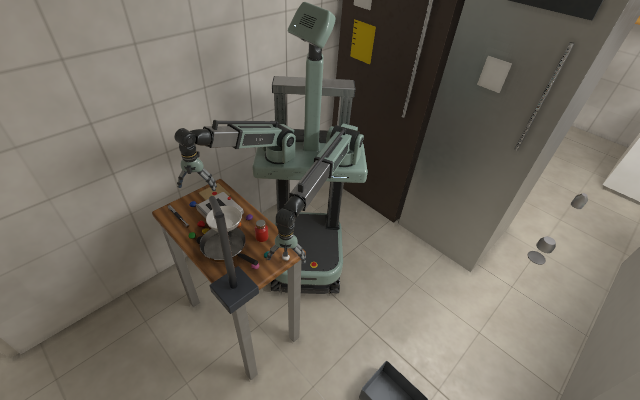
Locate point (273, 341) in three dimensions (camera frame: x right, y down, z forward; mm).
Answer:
(-285, 866, 2155)

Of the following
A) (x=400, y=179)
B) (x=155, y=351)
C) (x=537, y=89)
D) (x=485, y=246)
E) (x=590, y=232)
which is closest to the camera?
(x=537, y=89)

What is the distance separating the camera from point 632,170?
10.393 feet

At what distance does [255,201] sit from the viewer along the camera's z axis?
2818 mm

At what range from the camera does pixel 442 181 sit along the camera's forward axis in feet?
7.925

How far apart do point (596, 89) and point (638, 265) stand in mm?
2600

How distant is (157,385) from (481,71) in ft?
8.083

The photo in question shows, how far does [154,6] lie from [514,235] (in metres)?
2.941

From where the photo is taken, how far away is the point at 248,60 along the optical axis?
2.082 m

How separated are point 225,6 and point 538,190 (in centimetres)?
313.3

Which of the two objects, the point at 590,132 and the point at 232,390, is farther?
the point at 590,132

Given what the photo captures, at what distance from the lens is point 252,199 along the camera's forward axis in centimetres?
277.9

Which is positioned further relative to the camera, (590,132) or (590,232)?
(590,132)

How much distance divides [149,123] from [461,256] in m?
2.240

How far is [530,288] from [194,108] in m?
2.568

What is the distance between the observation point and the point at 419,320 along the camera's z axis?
230.8 centimetres

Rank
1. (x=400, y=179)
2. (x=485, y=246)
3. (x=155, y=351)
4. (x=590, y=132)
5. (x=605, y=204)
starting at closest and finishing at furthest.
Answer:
(x=155, y=351), (x=485, y=246), (x=400, y=179), (x=605, y=204), (x=590, y=132)

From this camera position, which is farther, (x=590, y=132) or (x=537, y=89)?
(x=590, y=132)

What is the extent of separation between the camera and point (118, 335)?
83.95 inches

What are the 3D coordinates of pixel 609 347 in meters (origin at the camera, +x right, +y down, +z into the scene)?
(1.481, 0.754, 1.800)

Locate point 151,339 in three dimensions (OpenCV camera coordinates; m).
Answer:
(-1.017, 0.842, 2.125)

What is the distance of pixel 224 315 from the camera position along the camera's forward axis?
2.262 meters

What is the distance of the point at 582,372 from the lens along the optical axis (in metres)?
1.912
